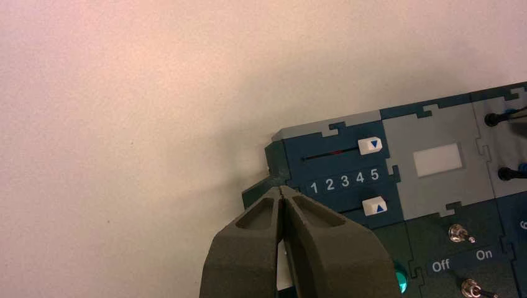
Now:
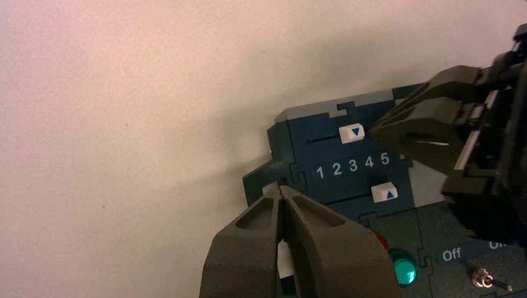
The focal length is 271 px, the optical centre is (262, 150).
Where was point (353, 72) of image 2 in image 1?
[345, 94]
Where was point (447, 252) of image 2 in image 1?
[437, 264]
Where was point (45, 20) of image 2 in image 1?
[59, 47]
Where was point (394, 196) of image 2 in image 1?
[384, 210]
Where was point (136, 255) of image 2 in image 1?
[138, 269]
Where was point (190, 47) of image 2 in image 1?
[193, 71]
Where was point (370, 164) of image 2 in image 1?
[361, 180]
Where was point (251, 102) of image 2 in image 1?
[249, 122]
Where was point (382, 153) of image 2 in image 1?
[372, 169]
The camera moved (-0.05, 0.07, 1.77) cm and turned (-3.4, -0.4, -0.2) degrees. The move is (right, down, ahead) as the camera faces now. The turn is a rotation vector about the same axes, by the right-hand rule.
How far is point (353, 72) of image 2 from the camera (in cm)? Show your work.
Same point in image 1: (345, 94)
Lens distortion: small
Corrected for the turn = (345, 94) rotated by (3.4, 0.4, 0.2) degrees = (348, 77)
Disparity in x = 348 - 353 = -5 px, too small to triangulate
Depth by eye ~ 32.7 cm
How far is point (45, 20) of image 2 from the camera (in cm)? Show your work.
Same point in image 1: (59, 47)
Lens distortion: small
Corrected for the turn = (59, 47) rotated by (3.4, 0.4, 0.2) degrees = (57, 28)
Disparity in x = 57 - 45 = 12 px
Pixels from centre = 57 - 262 = -205 px
Depth = (focal length * move right - pixels from centre * move ahead) / disparity = (271 * (-0.05) - (-205) * 1.77) / 12 = (-13.55 - (-362.85)) / 12 = 349.3 / 12 = 29.1 cm
